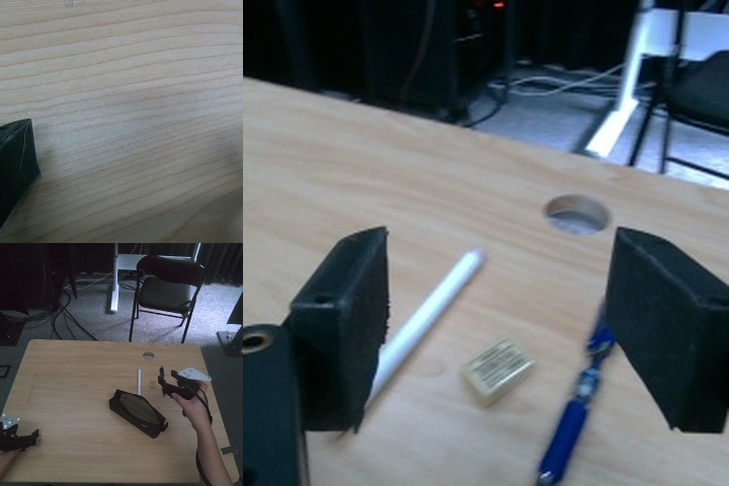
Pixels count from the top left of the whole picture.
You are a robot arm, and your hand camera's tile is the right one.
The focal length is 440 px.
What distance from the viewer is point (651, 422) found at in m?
0.223

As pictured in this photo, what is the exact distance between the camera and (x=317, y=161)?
0.398 meters

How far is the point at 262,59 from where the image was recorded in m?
1.447

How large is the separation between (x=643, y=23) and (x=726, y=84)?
66.4cm

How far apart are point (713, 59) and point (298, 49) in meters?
1.237

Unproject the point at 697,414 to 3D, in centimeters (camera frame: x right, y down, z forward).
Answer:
(3.6, 2.9, 7.8)

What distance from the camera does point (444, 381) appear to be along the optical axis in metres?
0.235

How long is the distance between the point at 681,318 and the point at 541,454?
15.8 cm

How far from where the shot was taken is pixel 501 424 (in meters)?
0.219

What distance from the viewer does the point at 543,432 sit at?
8.54 inches

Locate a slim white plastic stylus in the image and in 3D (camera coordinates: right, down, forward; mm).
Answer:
[426, 317], at (-35, 43, 255)

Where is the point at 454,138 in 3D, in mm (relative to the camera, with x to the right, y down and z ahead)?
(-32, -103, 432)

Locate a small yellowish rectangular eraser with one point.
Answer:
[497, 369]

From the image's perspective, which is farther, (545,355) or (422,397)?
(545,355)

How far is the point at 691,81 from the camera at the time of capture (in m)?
0.974

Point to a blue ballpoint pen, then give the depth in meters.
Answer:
[578, 411], 0.215 meters

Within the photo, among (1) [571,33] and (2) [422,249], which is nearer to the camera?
(2) [422,249]

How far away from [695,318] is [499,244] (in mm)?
246

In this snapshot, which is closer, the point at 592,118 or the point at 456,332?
the point at 456,332

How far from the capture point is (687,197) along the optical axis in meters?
0.364
